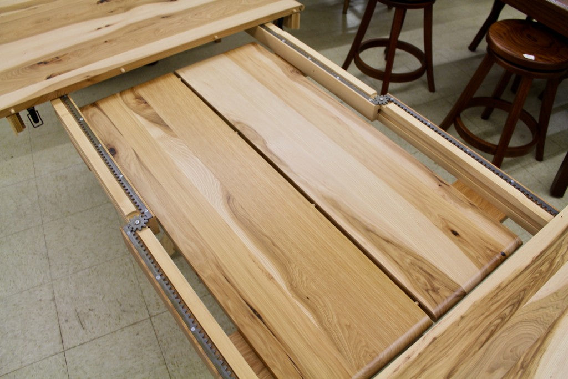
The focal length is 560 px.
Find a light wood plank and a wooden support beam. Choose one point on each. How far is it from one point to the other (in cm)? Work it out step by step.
Light wood plank: pixel (356, 178), depth ~ 156.7 cm
Wooden support beam: pixel (466, 169), depth ~ 156.0 cm
Gap across the image ~ 30.7 cm
Depth gap = 156.7 - 156.0 = 0.7 cm
Straight-line distance = sqrt(gap across the image**2 + depth gap**2) = sqrt(30.7**2 + 0.7**2) = 30.7 cm
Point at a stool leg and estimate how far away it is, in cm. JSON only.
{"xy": [512, 120], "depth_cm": 226.0}
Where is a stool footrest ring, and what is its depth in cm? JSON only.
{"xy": [488, 144], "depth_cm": 246.5}
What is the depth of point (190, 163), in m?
1.604
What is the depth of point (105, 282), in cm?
206.6
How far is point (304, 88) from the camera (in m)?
1.823
